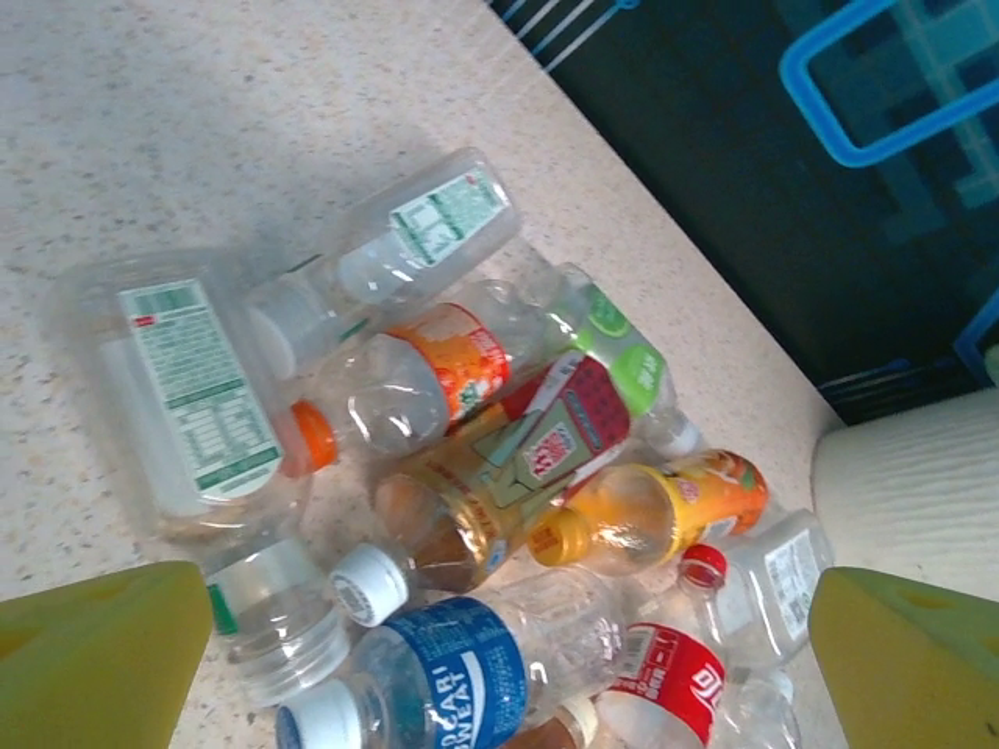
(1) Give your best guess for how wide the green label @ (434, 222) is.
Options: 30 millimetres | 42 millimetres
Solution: 30 millimetres
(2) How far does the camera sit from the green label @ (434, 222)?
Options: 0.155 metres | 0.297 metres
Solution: 0.297 metres
